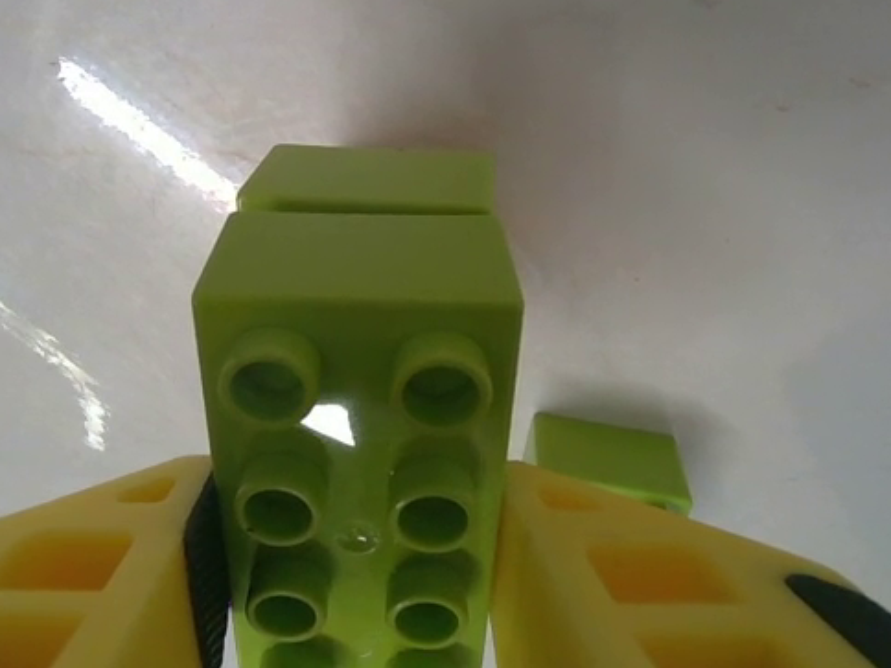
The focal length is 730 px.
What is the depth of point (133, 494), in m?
0.079
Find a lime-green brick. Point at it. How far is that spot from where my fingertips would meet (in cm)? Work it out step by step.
Where the fingertips would meet: pixel (356, 488), depth ≈ 9.4 cm
Lime-green brick: pixel (626, 460), depth ≈ 15.6 cm
Forward = object depth - fingertip depth = 15.6 - 9.4 = 6.2 cm
Right of the fingertips ≈ 5.9 cm
Down from the fingertips ≈ 1.6 cm
Straight-line distance = sqrt(forward^2 + right^2 + down^2) = sqrt(6.2^2 + 5.9^2 + 1.6^2) = 8.7 cm
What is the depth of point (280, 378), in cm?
7.2
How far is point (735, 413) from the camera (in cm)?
15.7
